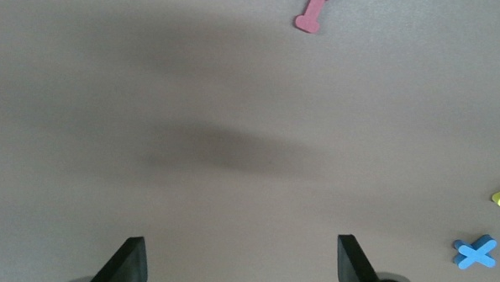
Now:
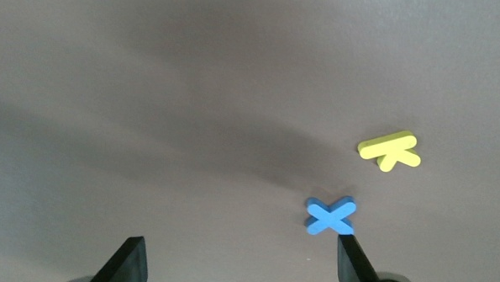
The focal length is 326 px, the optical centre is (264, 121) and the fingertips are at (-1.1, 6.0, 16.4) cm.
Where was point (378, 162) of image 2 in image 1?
out of view
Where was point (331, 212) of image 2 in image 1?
[476, 249]
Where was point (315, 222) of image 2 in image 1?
[464, 259]
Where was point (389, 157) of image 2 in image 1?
out of view
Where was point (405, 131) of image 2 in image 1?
out of view
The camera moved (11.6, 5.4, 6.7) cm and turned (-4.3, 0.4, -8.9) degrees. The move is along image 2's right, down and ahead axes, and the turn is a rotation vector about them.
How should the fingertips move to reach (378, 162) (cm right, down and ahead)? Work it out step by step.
Match in image 1: out of view, so can't triangulate
Depth ≈ 20.1 cm
Right of the camera = (x - centre x) × depth / focal length = (378 - 264) × 20.1 / 326 = 7.0 cm
Down from the camera = (y - centre y) × depth / focal length = (162 - 121) × 20.1 / 326 = 2.5 cm
Offset = (right, down, depth) - fingertips = (7.0, 2.5, 20.1) - (-1.1, 6.0, 16.4) = (8.1, -3.5, 3.7) cm
Between the fingers? no
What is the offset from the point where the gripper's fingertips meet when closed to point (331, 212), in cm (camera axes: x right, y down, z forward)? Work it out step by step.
Match in image 1: (476, 249)
Lens distortion: small
Without the rotation = (476, 249) rotated by (4.3, -0.4, 8.9) degrees = (447, 251)
Shift in x = 447 - 331 = 116 px
Pixels from centre = 447 - 264 = 183 px
Depth = (focal length × move right - pixels from centre × move ahead) / shift = (326 × 11.6 - 183 × 6.7) / 116 = (3781.6 - 1226.1) / 116 = 2555.5 / 116 = 22.0 cm
Right of the camera = (x - centre x) × depth / focal length = (331 - 264) × 22.0 / 326 = 4.5 cm
Down from the camera = (y - centre y) × depth / focal length = (212 - 121) × 22.0 / 326 = 6.1 cm
Offset = (right, down, depth) - fingertips = (4.5, 6.1, 22.0) - (-1.1, 6.0, 16.4) = (5.6, 0.1, 5.6) cm
Between the fingers? no
